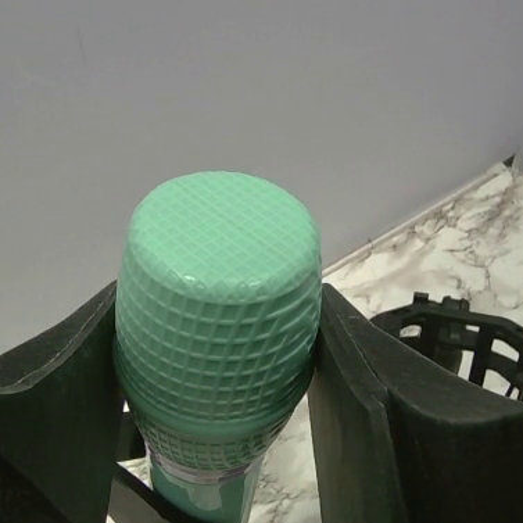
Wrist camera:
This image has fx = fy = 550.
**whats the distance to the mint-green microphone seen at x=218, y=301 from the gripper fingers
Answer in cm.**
6.2

